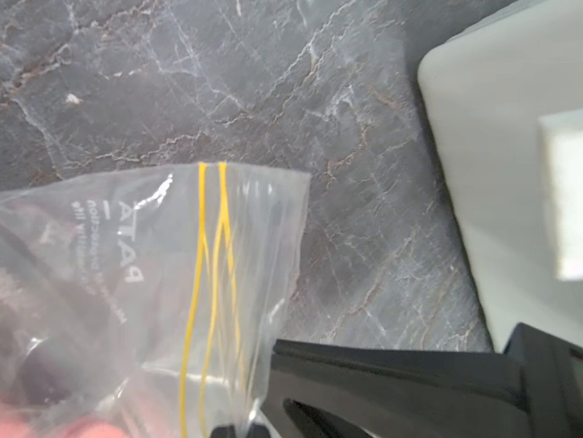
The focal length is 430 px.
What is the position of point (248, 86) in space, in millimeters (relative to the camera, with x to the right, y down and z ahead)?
(-21, -57, 195)

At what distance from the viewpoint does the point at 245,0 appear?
193 millimetres

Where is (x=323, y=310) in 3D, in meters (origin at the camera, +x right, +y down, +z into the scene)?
(0.015, 0.044, 0.225)

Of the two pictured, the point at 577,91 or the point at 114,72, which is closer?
the point at 114,72

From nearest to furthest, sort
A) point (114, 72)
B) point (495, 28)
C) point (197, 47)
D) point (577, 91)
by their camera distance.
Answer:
point (114, 72) → point (197, 47) → point (577, 91) → point (495, 28)

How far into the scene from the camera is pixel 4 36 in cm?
13.2

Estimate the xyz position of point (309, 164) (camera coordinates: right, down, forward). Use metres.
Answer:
(0.008, -0.026, 0.218)

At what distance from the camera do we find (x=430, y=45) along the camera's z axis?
278 millimetres

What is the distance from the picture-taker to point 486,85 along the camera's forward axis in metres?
0.235

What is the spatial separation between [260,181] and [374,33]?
0.366ft

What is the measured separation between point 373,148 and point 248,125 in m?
0.083

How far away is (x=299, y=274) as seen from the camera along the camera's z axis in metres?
0.215

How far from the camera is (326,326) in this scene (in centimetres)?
22.6

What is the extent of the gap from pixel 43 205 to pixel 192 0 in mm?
101

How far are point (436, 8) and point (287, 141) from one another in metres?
0.147

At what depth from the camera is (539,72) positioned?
213mm

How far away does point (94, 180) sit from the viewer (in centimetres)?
15.1

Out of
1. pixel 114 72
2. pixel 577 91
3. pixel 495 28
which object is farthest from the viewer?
pixel 495 28

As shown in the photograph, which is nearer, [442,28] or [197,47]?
[197,47]

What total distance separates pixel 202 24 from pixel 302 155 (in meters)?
0.074

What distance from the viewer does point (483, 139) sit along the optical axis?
0.249 metres

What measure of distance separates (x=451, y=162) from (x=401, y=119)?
0.040 m

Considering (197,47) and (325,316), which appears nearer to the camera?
(197,47)
